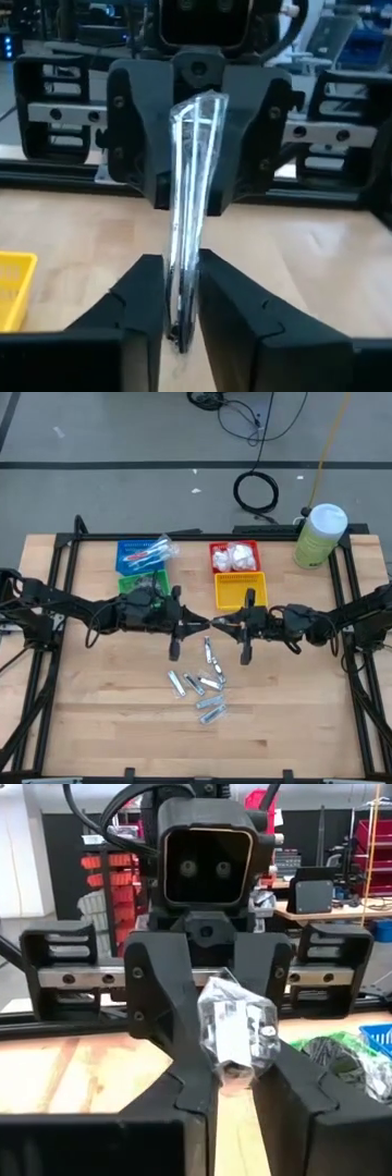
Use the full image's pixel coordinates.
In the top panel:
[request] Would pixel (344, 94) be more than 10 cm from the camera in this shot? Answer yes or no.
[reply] Yes.
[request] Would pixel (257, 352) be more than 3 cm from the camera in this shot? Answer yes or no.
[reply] Yes.
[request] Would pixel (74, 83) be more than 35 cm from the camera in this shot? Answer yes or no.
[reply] No.
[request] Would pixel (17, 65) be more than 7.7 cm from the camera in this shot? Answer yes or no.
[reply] Yes.
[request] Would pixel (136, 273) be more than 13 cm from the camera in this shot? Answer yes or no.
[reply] No.
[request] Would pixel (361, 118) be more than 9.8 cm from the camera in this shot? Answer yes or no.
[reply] Yes.
